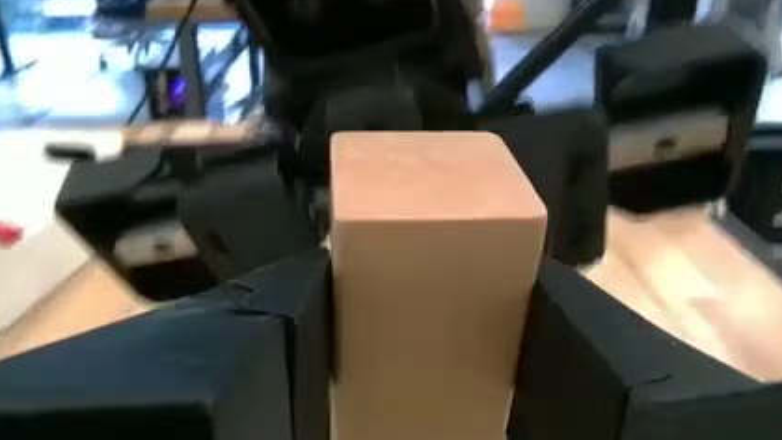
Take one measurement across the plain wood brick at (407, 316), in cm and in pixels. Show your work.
Real size ≈ 2.8 cm
Endpoints: (336, 316), (525, 316)
Apparent size = 525 − 336 = 189 px
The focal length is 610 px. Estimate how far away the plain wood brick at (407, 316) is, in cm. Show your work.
Depth = focal length × real size / apparent size = 610 × 2.8 / 189 = 9.0 cm
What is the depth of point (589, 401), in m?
0.070
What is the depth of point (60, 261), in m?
0.454
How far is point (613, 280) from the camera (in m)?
0.456
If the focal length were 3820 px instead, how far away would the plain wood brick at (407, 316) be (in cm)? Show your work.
Depth = focal length × real size / apparent size = 3820 × 2.8 / 189 = 56.6 cm
